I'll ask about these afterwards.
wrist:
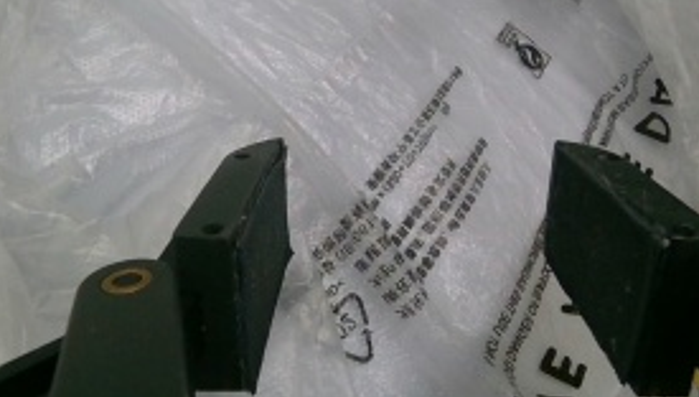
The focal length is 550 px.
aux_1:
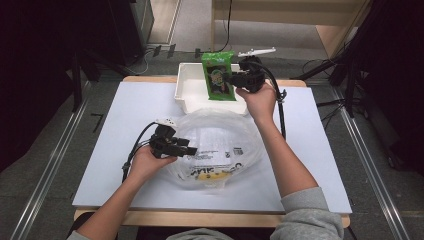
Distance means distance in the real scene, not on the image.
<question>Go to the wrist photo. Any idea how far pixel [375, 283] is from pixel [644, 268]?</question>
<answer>80 mm or so.</answer>
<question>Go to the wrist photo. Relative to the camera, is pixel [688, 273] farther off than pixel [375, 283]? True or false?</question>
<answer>false</answer>
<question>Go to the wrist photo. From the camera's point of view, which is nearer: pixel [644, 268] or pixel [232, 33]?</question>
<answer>Pixel [644, 268], it seems.</answer>
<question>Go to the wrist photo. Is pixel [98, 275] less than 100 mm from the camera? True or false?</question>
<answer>true</answer>
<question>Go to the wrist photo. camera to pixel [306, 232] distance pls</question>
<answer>The camera is 145 mm from pixel [306, 232].</answer>
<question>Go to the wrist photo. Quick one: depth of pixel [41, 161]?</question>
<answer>Its depth is about 130 mm.</answer>
